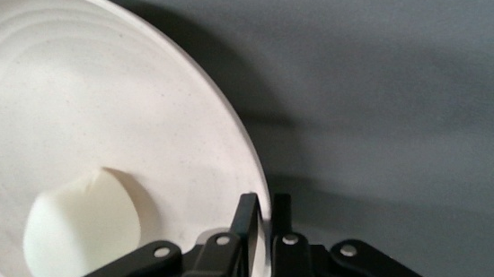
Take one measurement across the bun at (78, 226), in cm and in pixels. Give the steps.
Actual size ≈ 5.9 cm
Endpoints: (23, 254), (131, 200)
Size in pixels = √((131 - 23)² + (254 - 200)²) = 121 px
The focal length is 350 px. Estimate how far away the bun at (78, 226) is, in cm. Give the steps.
Distance = focal length · actual size / size in pixels = 350 · 5.9 / 121 = 17.1 cm
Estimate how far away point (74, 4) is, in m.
0.14
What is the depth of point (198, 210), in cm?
17.9
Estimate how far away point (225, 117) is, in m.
0.14
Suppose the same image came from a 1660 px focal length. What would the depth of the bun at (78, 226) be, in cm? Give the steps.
Distance = focal length · actual size / size in pixels = 1660 · 5.9 / 121 = 80.9 cm
